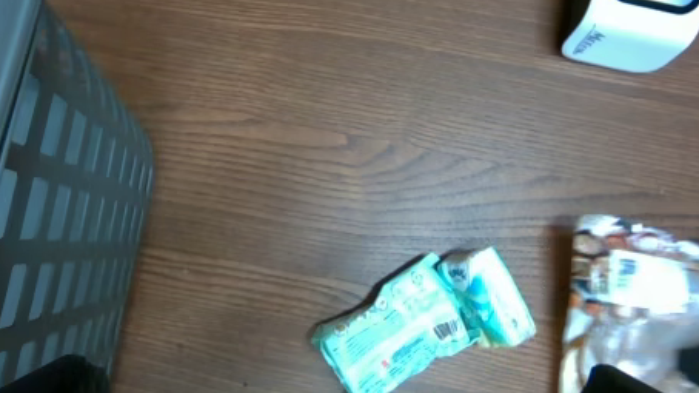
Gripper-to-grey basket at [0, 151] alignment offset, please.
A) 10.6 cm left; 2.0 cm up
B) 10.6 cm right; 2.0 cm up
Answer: A
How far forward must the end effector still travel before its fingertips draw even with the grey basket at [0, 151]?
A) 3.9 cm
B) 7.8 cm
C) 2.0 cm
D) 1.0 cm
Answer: B
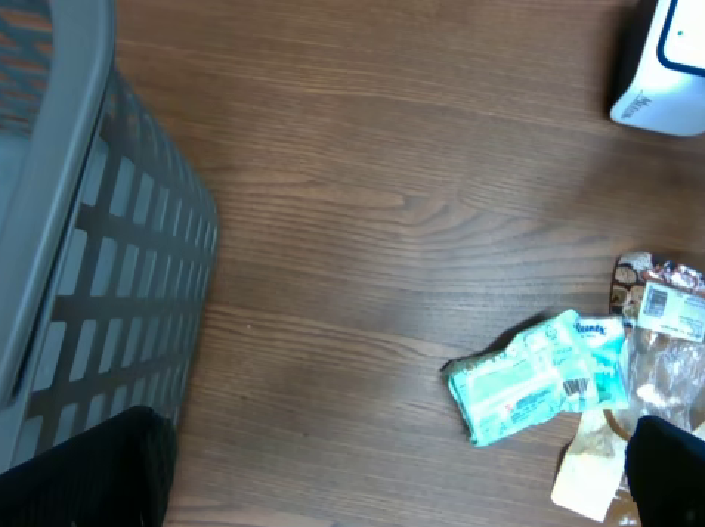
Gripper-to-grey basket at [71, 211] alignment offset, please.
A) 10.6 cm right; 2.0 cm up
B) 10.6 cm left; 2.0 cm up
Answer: B
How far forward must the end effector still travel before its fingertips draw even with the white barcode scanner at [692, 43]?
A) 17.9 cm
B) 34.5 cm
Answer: B
